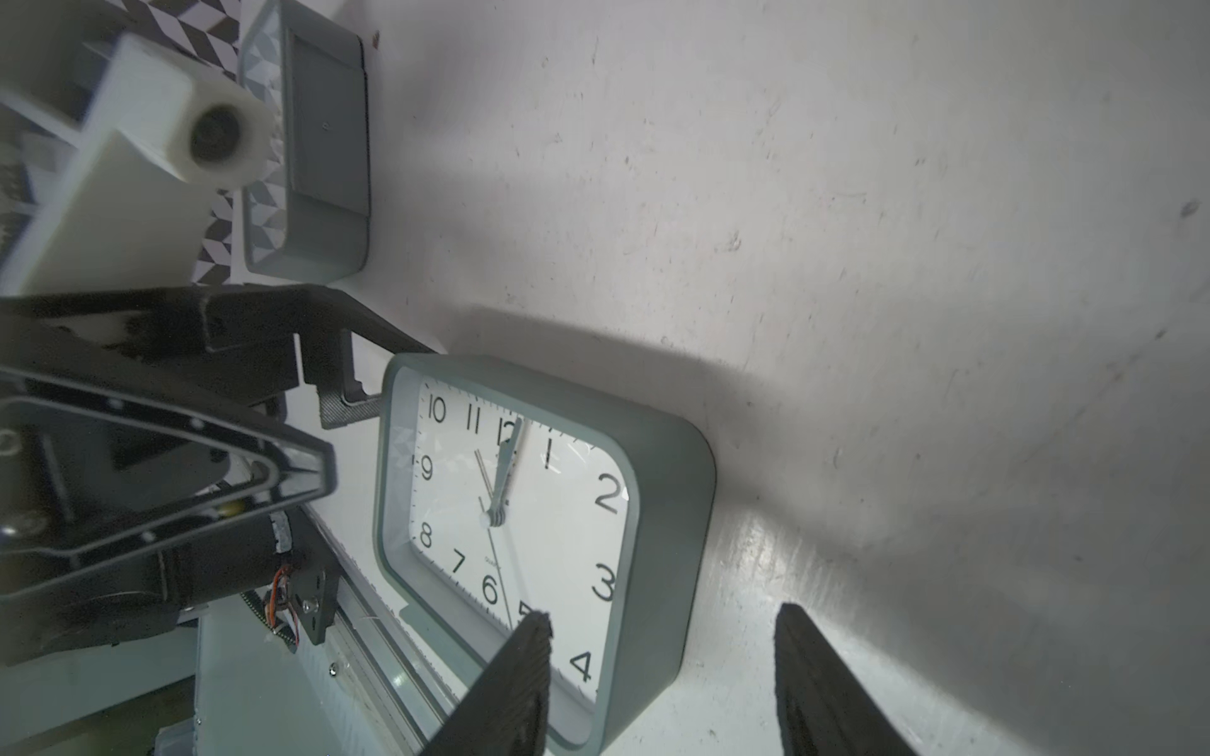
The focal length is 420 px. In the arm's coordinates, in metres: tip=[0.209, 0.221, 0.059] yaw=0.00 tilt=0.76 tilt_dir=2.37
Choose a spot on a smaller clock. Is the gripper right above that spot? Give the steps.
Smaller clock: pixel (548, 486)
Going straight down, the gripper lands at: (715, 556)
Offset right in the picture ≈ -0.067 m
Offset up in the picture ≈ 0.016 m
Picture right, in the arm's axes = (cos(yaw), sin(yaw)) = (cos(0.00), sin(0.00)) = (1.000, 0.000)
Picture up, in the arm's axes = (-sin(yaw), cos(yaw)) = (0.000, 1.000)
Move = offset right * picture right + offset up * picture up = -0.067 * (1.000, 0.000) + 0.016 * (0.000, 1.000) = (-0.067, 0.016) m
Target = tip + move = (0.209, 0.221) + (-0.067, 0.016) = (0.142, 0.237) m
Length of the move = sqrt((-0.067)^2 + 0.016^2) = 0.069 m
Lined up (within 0.02 m)? 0.069 >= 0.02, so no
